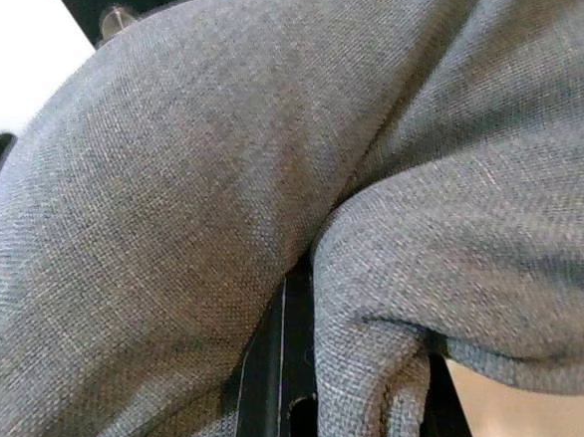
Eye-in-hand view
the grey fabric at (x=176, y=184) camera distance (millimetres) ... 73
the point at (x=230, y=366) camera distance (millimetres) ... 77
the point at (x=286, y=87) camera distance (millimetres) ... 82
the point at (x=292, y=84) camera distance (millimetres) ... 82
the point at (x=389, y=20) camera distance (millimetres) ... 87
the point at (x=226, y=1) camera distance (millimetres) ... 90
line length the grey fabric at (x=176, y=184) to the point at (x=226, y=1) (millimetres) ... 46
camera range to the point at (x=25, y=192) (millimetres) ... 74
